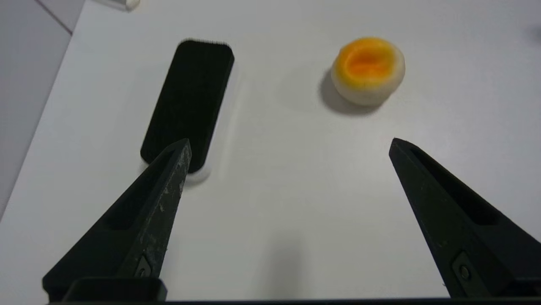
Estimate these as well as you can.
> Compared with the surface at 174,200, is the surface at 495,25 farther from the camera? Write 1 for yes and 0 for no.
1
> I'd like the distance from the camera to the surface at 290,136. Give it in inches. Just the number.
10.0
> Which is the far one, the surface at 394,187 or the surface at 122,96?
surface at 122,96
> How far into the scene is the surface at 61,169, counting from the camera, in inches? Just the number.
10.2
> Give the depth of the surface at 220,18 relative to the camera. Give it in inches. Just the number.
11.9
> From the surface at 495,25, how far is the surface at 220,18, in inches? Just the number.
11.3
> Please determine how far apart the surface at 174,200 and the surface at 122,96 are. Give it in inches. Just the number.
8.9
